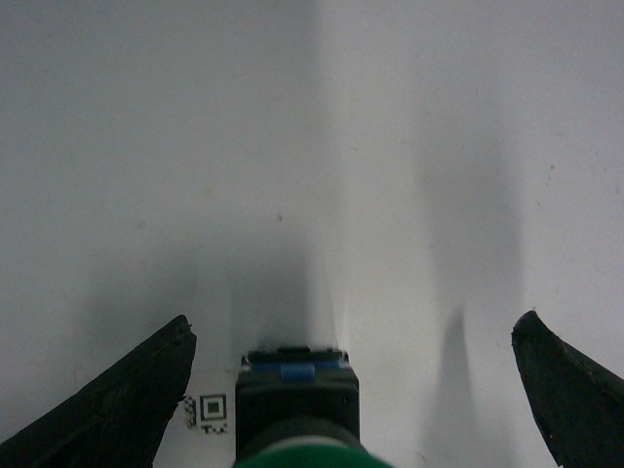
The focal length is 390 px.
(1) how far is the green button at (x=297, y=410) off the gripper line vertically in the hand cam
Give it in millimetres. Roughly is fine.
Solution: down: 12
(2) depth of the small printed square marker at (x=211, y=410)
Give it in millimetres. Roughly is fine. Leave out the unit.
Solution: 116
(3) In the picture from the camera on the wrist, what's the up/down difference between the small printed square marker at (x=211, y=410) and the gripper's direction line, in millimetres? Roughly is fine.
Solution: down: 31
